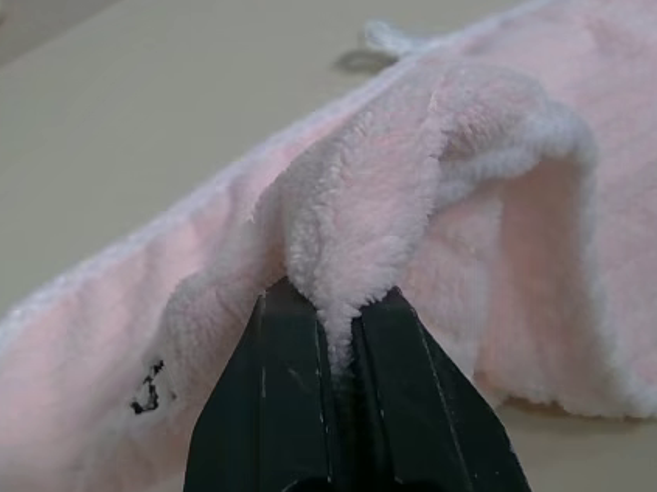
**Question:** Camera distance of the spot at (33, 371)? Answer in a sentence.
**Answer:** The camera sees the spot at (33, 371) at a depth of 19.3 cm.

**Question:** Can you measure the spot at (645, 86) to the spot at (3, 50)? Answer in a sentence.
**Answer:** A straight line from the spot at (645, 86) to the spot at (3, 50) would be 35.2 cm long.

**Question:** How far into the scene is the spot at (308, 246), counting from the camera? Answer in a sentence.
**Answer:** The spot at (308, 246) has a depth from the camera of 8.1 cm.

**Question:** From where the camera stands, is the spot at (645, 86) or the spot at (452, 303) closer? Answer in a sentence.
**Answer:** Looking at the spot at (645, 86) and the spot at (452, 303), what sits nearer the lens is the spot at (452, 303).

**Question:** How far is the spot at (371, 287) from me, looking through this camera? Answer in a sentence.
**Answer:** The distance from the camera to the spot at (371, 287) is 7.9 cm.

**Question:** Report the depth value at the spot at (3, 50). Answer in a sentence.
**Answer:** The image puts the spot at (3, 50) at a depth of 36.6 cm.

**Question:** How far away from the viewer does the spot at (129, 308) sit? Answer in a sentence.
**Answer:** The range from the camera to the spot at (129, 308) is 20.5 cm.

